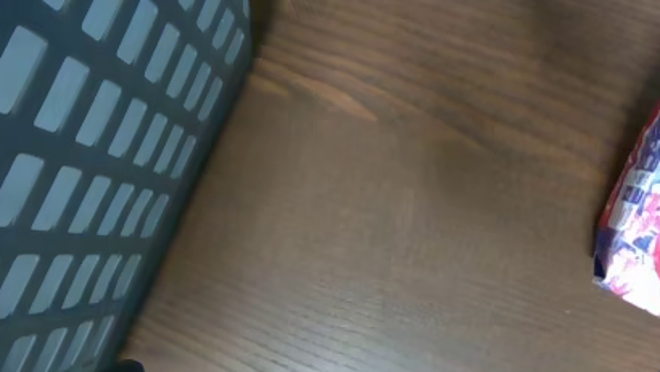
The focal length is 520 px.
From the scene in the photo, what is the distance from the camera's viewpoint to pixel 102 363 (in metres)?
0.318

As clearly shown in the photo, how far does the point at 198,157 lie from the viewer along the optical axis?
12.69 inches

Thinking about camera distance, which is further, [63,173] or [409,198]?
[409,198]

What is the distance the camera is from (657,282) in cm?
24.0

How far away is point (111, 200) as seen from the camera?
248 millimetres

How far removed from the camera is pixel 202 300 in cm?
33.8

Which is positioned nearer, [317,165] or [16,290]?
[16,290]

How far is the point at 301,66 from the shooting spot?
354mm

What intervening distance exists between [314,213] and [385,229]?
4.6 centimetres

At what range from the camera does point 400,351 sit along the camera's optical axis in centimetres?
31.2

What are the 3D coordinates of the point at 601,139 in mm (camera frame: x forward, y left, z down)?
(312, -171, -30)

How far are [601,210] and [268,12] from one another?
25.3cm

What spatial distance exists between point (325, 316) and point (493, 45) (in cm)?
20.4

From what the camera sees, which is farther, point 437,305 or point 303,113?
point 303,113

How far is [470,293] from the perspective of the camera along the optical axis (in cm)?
31.1

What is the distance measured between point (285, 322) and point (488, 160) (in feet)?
0.534

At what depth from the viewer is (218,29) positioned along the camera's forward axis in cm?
27.9

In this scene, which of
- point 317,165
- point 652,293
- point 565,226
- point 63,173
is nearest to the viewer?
point 63,173

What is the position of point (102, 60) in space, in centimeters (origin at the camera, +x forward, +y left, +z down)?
(20.1, 8.1, -4.5)

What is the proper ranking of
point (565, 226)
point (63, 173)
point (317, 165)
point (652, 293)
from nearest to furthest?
point (63, 173) → point (652, 293) → point (565, 226) → point (317, 165)

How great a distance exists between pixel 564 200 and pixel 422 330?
119 millimetres

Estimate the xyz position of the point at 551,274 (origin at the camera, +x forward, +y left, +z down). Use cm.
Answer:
(30.4, -13.5, 5.4)

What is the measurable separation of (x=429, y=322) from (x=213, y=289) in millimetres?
137
